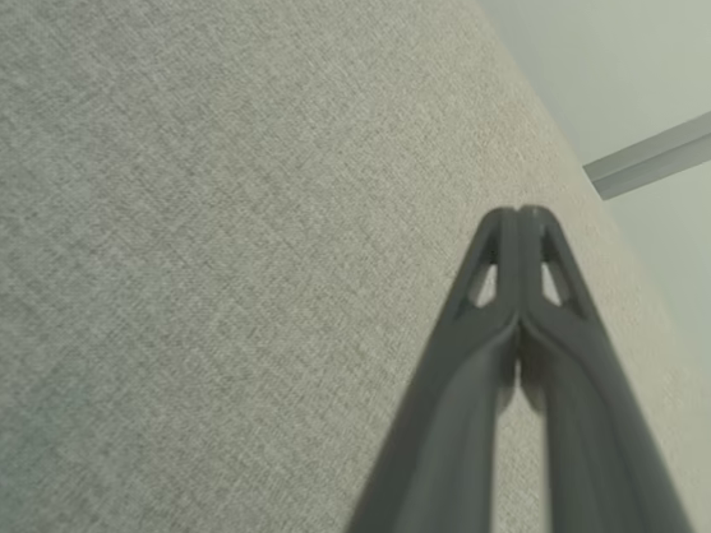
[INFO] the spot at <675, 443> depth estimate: 362mm
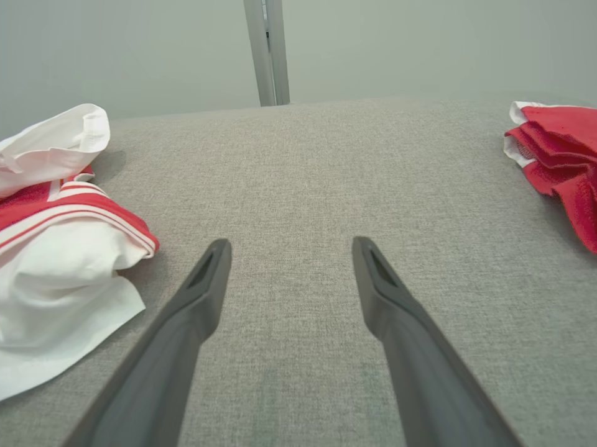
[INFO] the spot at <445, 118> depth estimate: 325mm
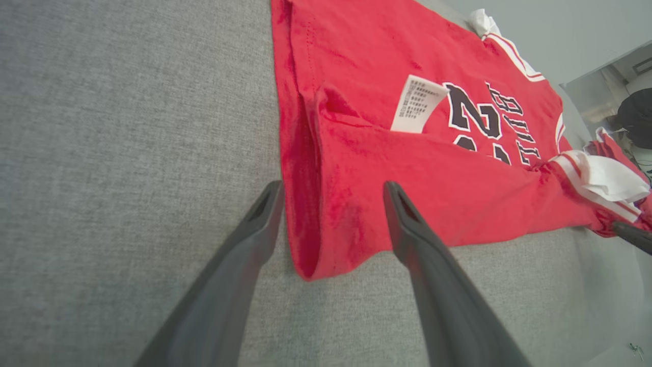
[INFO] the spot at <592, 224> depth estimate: 268mm
